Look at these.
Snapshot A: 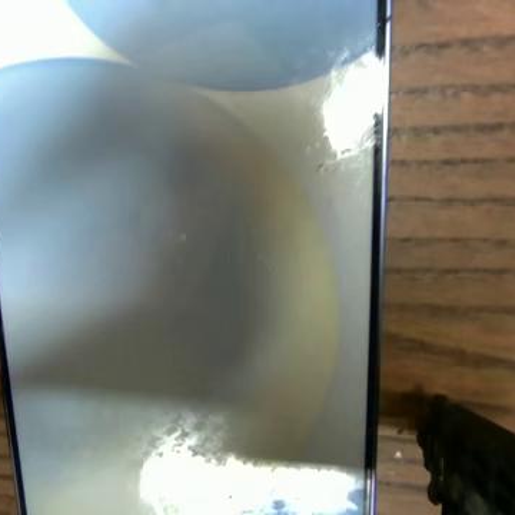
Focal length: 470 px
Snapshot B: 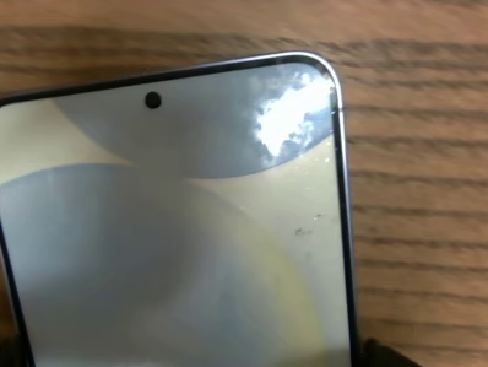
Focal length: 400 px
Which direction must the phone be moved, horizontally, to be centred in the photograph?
right

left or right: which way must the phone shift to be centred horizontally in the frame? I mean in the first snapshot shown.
right

